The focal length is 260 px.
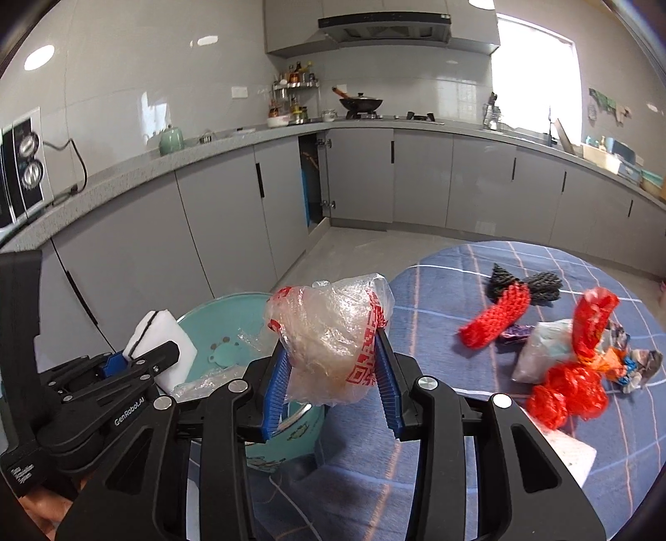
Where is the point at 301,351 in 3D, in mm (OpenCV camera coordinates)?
(-13, 35, 111)

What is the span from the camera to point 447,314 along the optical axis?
263 millimetres

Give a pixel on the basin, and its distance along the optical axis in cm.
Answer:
(227, 312), 35.4 cm

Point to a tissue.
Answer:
(575,454)

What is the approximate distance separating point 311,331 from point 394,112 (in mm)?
2186

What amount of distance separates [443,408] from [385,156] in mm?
1680

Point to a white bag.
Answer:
(545, 350)

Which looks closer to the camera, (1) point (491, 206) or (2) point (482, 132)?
(2) point (482, 132)

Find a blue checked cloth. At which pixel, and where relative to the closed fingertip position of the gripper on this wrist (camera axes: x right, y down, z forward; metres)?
(437,291), offset (0.131, -0.015, 0.167)

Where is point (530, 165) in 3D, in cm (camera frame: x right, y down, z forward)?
(128.5, -68.9, 116.6)

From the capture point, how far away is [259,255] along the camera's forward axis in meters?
1.07

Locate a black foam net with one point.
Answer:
(541, 284)

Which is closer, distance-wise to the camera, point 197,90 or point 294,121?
point 197,90

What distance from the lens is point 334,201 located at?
1.81 metres

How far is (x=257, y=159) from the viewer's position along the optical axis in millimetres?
927

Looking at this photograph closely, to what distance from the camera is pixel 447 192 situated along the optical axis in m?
1.51

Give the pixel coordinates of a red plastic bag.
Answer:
(570,391)

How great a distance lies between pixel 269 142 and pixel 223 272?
0.57 m

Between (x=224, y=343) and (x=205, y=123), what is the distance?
4.643 feet

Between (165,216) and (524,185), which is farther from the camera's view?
(524,185)

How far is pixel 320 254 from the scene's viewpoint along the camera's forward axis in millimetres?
1608

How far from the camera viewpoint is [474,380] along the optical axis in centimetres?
19.3

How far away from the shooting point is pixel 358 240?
5.638 ft
